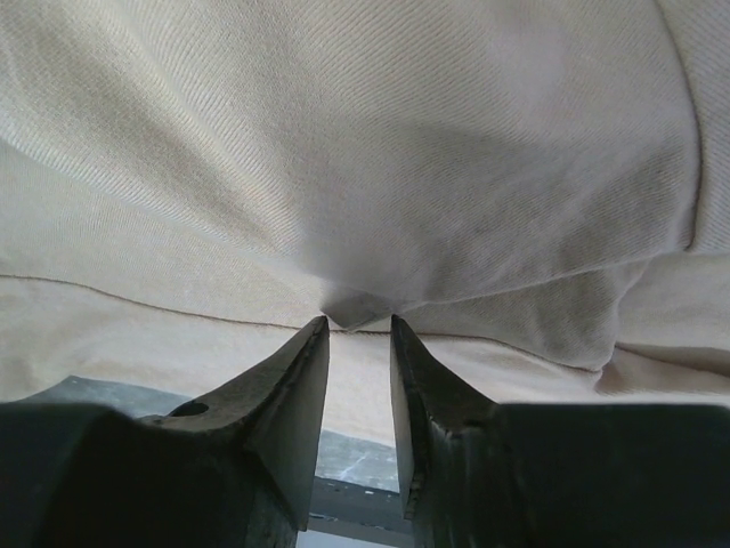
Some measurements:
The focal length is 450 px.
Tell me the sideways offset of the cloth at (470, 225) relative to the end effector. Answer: 28mm right or so.
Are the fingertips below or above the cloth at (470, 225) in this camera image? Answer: The fingertips appear below the cloth at (470, 225) in the camera image.
